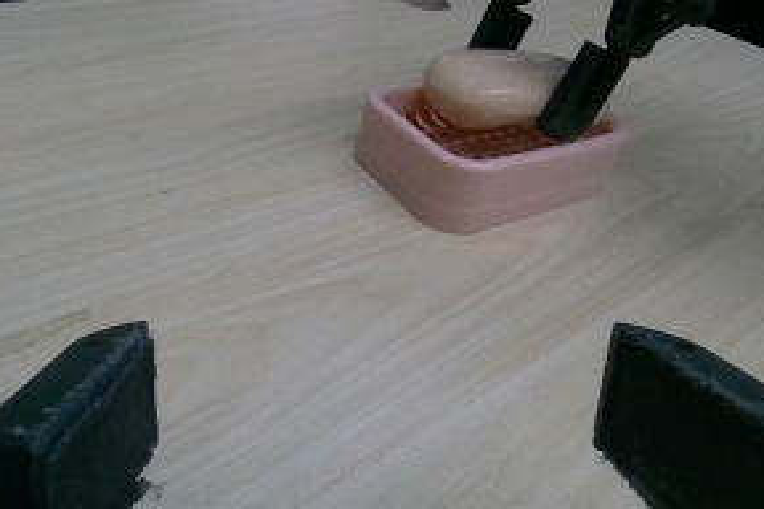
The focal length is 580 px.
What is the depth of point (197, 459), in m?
0.17
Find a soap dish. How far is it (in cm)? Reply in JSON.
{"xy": [473, 178], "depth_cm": 24.7}
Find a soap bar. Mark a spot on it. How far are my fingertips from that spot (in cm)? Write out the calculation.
Where the fingertips would meet: at (375, 356), depth: about 11.4 cm
Soap bar: at (489, 86), depth: about 25.8 cm
Ahead = object depth - fingertip depth = 25.8 - 11.4 = 14.4 cm
Right of the fingertips: about 6.3 cm
Down from the fingertips: about -11.2 cm
Straight-line distance = sqrt(ahead^2 + right^2 + down^2) = sqrt(14.4^2 + 6.3^2 + (-11.2)^2) = 19.3 cm
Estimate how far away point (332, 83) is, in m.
0.36
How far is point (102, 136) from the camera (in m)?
0.28
